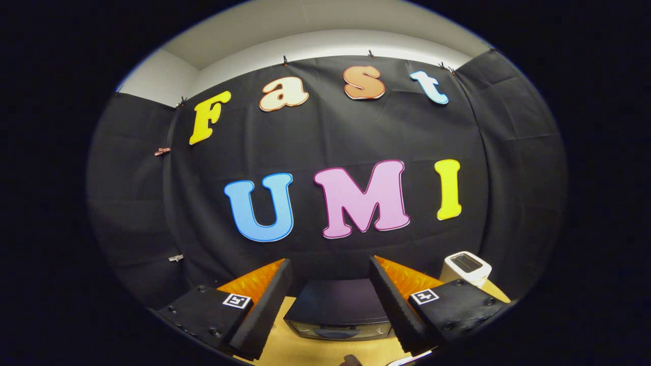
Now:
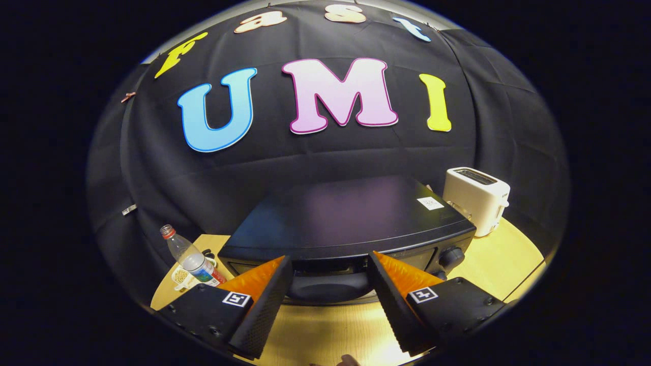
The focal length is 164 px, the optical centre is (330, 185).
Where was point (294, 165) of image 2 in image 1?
[324, 259]
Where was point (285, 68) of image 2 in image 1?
[316, 178]
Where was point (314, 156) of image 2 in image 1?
[340, 254]
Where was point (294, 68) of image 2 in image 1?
[323, 179]
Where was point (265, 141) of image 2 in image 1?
[301, 241]
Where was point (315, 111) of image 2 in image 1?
[342, 221]
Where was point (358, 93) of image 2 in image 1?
[377, 203]
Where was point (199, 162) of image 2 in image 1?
[247, 243]
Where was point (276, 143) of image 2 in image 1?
[311, 241]
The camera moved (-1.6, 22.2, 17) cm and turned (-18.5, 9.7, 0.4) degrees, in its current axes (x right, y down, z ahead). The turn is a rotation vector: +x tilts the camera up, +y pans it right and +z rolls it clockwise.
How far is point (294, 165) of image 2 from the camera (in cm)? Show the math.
Same point in image 1: (324, 259)
Lens distortion: too large to triangulate
Depth ≈ 53.3 cm
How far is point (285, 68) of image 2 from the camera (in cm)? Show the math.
Same point in image 1: (316, 178)
Lens distortion: too large to triangulate
Depth ≈ 39.3 cm
